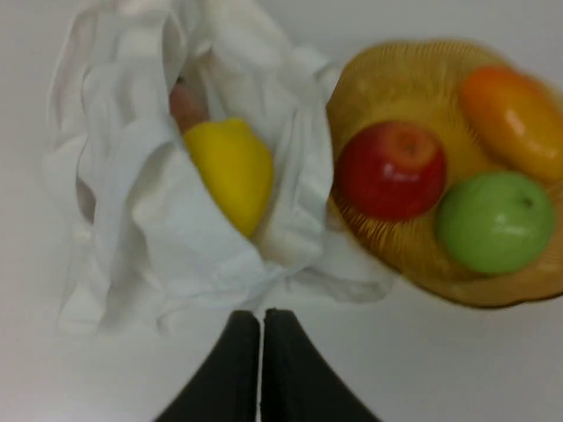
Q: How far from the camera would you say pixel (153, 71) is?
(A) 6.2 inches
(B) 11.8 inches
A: B
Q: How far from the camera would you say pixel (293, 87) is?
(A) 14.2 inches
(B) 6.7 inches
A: A
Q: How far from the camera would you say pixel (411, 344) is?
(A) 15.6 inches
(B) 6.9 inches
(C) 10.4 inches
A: A
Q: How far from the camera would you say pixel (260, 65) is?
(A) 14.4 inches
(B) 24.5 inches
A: A
